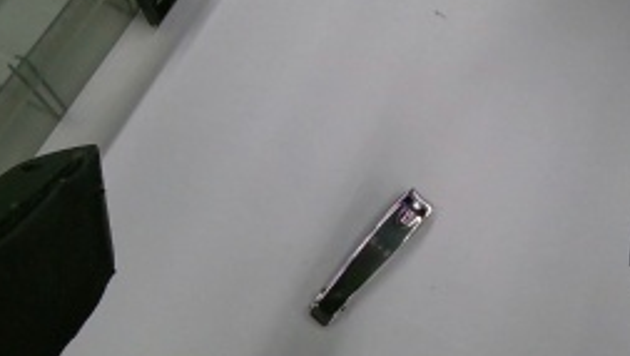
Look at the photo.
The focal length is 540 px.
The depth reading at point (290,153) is 20.3 centimeters.
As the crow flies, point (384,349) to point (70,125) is 13.7 centimeters.
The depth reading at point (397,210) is 19.0 centimeters.
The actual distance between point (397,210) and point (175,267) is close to 7.9 centimeters.
